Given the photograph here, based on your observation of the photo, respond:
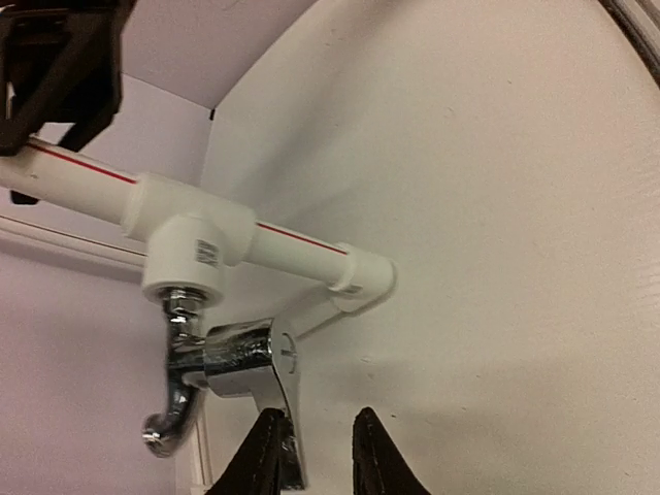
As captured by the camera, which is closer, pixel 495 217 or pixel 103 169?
pixel 103 169

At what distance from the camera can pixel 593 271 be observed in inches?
5.88

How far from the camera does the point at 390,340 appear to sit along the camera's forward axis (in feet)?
0.809

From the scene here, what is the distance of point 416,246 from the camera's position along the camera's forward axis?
250 millimetres

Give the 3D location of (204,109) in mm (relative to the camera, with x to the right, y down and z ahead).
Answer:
(-291, -329, 805)

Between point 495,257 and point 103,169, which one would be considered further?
point 495,257

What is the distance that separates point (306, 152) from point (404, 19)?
0.189 meters

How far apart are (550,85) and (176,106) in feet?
2.583

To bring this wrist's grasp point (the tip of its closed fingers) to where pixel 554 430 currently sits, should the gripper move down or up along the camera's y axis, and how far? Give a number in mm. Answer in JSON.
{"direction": "down", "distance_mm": 51}

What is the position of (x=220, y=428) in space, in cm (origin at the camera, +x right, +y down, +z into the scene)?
(-13.5, 25.0, 41.1)

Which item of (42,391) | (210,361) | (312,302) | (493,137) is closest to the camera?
(210,361)

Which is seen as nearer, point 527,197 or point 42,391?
point 527,197

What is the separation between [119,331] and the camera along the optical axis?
558 mm

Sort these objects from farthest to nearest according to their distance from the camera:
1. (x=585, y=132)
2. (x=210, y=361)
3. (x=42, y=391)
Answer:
(x=42, y=391), (x=585, y=132), (x=210, y=361)

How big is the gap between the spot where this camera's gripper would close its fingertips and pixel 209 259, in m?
0.085

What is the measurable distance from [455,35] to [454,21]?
0.064ft

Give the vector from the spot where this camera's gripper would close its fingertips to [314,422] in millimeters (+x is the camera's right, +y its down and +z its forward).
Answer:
(-7, 110, 192)

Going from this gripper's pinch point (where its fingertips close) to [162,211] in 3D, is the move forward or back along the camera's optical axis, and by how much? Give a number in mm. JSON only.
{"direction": "forward", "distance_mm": 50}

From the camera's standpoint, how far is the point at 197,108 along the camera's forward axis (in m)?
0.792

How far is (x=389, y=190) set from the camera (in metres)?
0.284

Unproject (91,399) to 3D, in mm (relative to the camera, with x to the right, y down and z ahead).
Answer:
(-407, 280, 487)

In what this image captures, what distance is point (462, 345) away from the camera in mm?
202

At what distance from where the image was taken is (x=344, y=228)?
0.315m

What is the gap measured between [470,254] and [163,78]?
0.780 m

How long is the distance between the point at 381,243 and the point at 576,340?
165 mm

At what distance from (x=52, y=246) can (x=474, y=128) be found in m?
0.663

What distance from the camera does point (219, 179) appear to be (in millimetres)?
611
